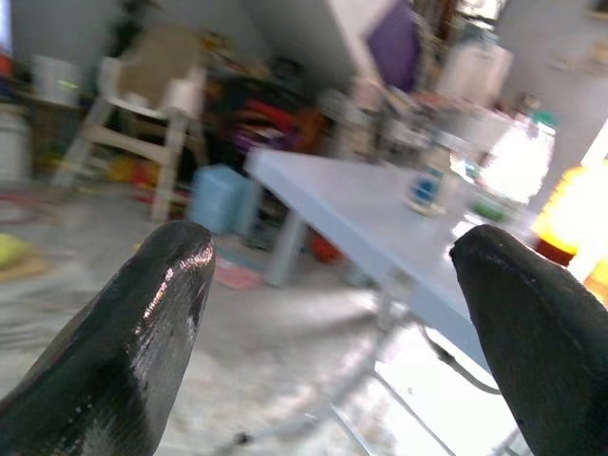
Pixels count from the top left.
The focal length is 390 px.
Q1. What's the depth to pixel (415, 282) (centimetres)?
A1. 43.2 cm

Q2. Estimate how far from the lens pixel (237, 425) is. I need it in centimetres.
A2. 102.0 cm

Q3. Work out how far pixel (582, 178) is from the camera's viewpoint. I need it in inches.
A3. 19.6 in

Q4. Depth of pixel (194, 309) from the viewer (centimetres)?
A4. 8.6 cm

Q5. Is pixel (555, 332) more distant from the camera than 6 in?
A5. no

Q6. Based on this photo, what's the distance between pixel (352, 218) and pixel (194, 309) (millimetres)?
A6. 468 mm

